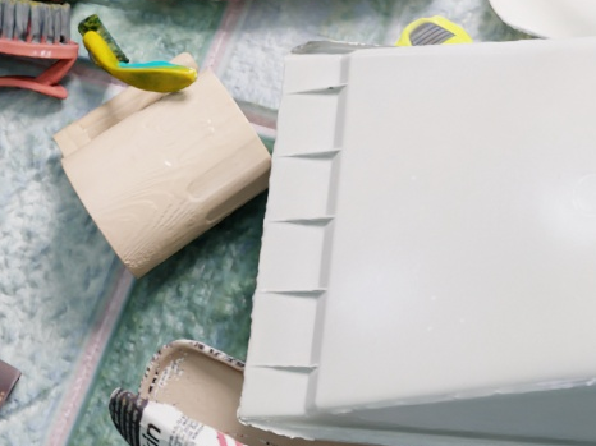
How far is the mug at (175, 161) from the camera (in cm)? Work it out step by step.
Edges: (89, 215), (243, 111)
Real size parallel to the image plane ≈ 11.2 cm
Apparent size = √((243 - 89)² + (215 - 111)²) = 186 px
Focal length ≈ 1170 px
Distance = focal length · real size / apparent size = 1170 · 11.2 / 186 = 70.5 cm
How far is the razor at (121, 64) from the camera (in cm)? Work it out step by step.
Edges: (78, 24), (190, 86)
Real size parallel to the image plane ≈ 7.7 cm
Apparent size = √((190 - 78)² + (86 - 24)²) = 128 px
Distance = focal length · real size / apparent size = 1170 · 7.7 / 128 = 70.4 cm
